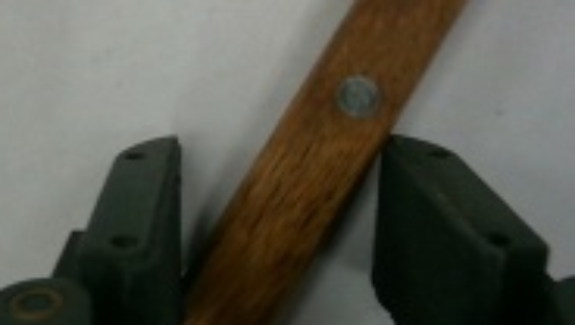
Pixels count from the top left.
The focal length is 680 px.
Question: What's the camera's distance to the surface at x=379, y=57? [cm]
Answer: 10.2 cm

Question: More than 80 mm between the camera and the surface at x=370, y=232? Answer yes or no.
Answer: yes

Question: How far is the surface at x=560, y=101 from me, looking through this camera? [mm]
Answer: 110 mm

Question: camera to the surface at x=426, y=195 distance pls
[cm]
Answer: 8.1 cm

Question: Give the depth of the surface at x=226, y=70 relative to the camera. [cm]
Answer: 10.7 cm

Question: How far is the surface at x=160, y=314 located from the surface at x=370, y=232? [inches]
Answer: 1.9 in

